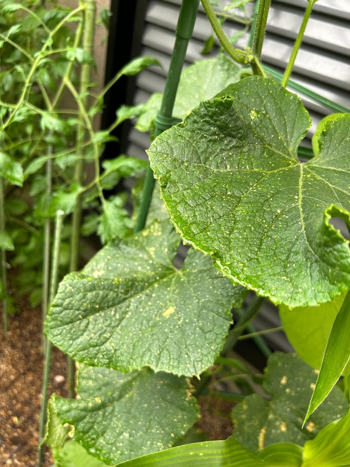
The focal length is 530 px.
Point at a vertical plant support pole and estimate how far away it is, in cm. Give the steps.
Pixel: (47, 243)
Endpoints: (42, 343), (49, 144)
Apparent size = sqrt((49 - 42)^2 + (343 - 144)^2) = 199 px
Physical size: about 35.0 cm
Distance = focal length * physical size / apparent size = 530 * 35.0 / 199 = 93.2 cm
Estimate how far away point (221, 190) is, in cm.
50.6
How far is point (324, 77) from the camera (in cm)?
90.1
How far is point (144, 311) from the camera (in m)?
0.62
